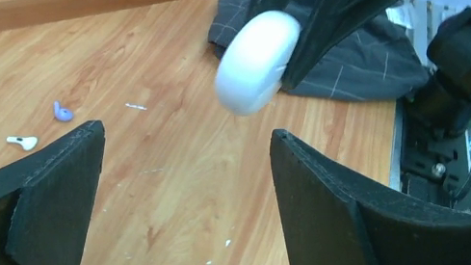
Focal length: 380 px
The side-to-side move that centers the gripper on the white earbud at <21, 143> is 0.174 m left.
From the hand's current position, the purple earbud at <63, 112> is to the left.
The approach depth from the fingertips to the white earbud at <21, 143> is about 0.120 m.
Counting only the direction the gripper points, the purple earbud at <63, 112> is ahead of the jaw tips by 0.164 m.
